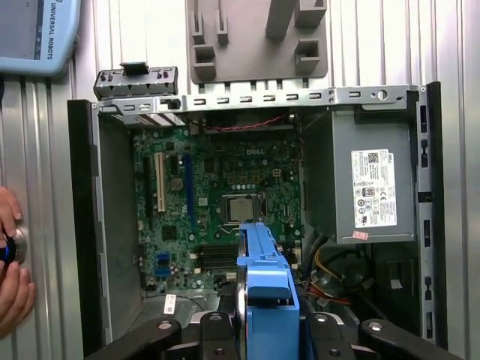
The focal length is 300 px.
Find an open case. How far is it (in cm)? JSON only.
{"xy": [83, 226], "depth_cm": 28.7}
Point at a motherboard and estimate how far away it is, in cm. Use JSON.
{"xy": [218, 188], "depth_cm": 44.2}
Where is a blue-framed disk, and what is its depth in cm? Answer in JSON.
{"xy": [266, 274], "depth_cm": 12.7}
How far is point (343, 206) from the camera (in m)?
0.299
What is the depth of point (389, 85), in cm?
28.1
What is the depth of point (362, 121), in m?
0.294
